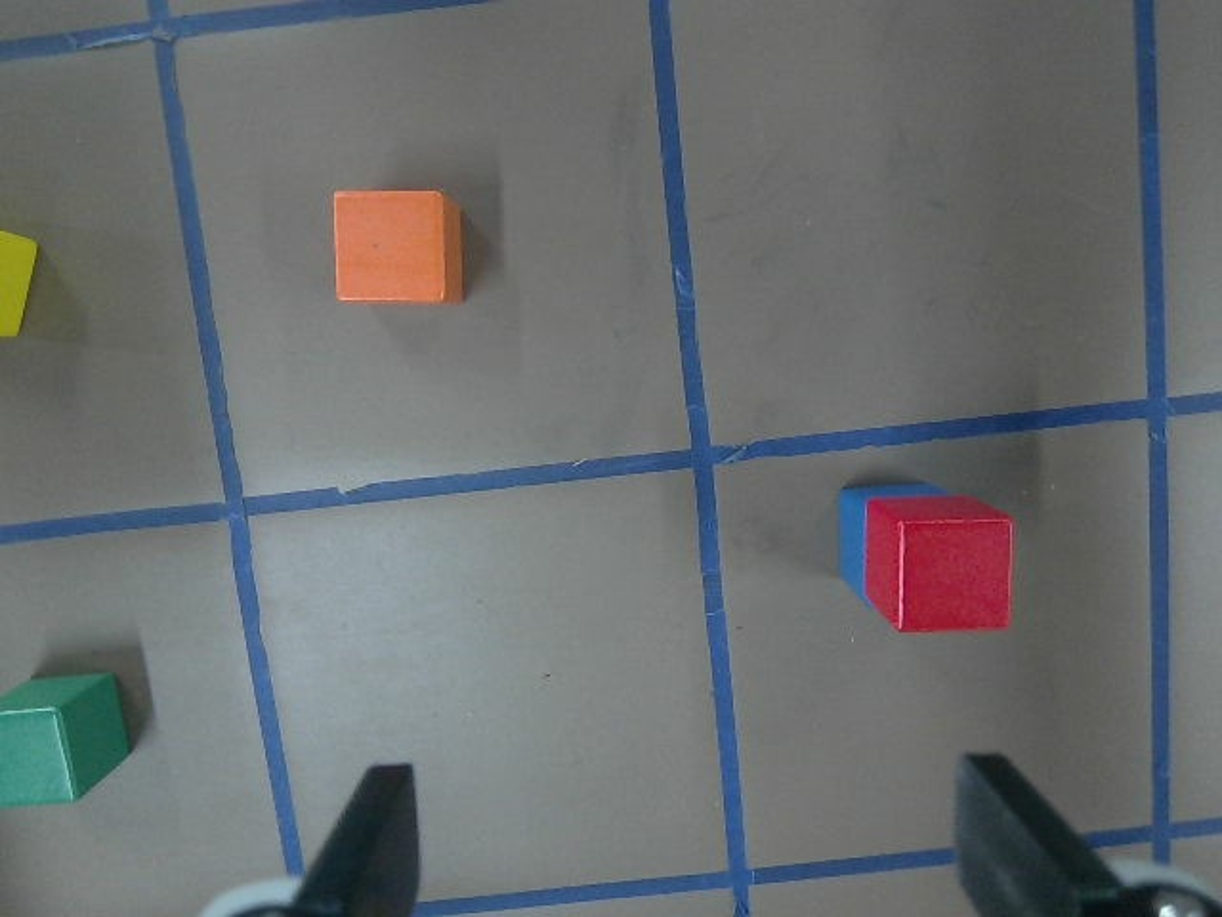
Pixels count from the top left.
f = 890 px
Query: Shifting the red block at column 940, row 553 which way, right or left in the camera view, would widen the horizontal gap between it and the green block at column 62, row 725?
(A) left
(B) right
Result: (B)
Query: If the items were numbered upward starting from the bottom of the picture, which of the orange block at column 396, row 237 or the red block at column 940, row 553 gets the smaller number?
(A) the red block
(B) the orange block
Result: (A)
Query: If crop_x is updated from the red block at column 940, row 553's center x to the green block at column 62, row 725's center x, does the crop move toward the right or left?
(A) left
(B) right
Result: (A)
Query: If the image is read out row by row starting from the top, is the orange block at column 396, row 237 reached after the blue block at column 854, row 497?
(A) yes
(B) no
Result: (B)
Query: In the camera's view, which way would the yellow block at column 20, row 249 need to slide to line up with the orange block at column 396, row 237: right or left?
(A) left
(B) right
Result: (B)
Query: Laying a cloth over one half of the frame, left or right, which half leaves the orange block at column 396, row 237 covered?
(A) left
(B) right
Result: (A)
